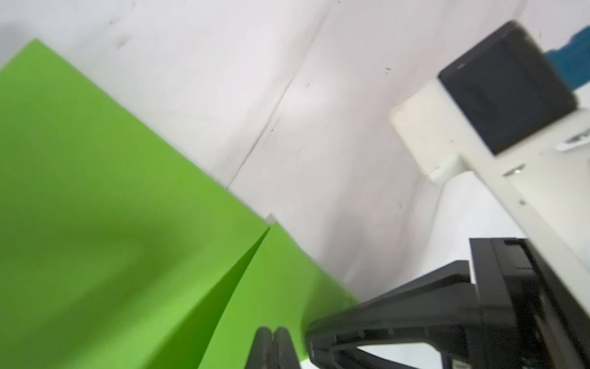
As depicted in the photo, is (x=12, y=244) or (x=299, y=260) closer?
(x=12, y=244)

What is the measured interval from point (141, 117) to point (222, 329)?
0.09 meters

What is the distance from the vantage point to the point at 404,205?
0.20 m

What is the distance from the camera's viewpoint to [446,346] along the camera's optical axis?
0.393 feet

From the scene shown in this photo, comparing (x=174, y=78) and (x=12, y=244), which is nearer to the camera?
(x=12, y=244)

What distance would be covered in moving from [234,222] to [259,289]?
0.106 ft

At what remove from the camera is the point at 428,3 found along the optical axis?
0.21 metres

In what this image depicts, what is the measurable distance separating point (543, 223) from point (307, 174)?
0.09m

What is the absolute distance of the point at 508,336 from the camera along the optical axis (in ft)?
0.35

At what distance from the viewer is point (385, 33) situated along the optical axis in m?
0.19

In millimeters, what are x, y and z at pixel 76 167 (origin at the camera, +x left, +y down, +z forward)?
(77, -6, 108)

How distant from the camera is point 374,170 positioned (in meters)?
0.19

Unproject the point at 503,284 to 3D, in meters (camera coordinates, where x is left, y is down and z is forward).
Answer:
(-0.075, 0.034, 0.126)

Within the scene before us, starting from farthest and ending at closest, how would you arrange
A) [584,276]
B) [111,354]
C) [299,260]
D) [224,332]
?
[299,260], [224,332], [111,354], [584,276]

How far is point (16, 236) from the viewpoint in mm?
100

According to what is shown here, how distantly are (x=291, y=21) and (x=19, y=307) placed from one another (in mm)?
153

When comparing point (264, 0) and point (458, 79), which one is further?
point (264, 0)

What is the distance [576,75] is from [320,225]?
0.11m

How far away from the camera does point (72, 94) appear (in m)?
0.11

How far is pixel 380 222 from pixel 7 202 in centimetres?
16.9

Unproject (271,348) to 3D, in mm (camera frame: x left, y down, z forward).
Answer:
(6, 39, 85)

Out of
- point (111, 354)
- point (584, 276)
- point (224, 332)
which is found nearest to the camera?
point (584, 276)

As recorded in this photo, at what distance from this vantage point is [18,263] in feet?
0.33
